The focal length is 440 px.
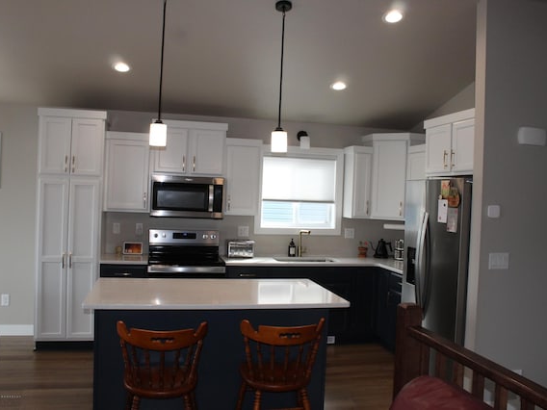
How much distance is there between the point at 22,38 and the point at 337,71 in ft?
8.86

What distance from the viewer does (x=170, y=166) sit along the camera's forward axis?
14.9 feet

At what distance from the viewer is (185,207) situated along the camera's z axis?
14.8ft

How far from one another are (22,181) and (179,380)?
3430 millimetres

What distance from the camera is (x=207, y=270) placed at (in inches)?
167

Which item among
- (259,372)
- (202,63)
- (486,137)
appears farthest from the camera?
(202,63)

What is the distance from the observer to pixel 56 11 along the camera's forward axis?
323 centimetres

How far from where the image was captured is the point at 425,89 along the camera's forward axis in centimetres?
446

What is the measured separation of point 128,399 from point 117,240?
276 cm

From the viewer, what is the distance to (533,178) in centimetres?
307

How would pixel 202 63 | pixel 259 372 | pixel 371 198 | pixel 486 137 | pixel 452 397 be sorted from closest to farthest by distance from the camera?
1. pixel 452 397
2. pixel 259 372
3. pixel 486 137
4. pixel 202 63
5. pixel 371 198

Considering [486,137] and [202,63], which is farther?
[202,63]

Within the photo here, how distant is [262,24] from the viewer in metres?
3.42

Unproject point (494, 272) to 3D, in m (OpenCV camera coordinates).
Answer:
(1.53, 0.47, 3.02)

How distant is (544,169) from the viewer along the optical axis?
3.09 meters

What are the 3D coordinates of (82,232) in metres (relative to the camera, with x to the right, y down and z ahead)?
(-1.85, 0.27, 4.21)

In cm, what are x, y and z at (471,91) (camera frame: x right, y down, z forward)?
(200, -115, 441)

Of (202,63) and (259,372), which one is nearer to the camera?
(259,372)

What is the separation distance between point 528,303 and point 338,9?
8.31ft

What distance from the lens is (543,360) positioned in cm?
313

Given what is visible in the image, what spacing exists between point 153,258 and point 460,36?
3.47m

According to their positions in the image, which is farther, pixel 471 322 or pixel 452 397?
pixel 471 322

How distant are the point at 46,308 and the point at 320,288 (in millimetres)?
2744
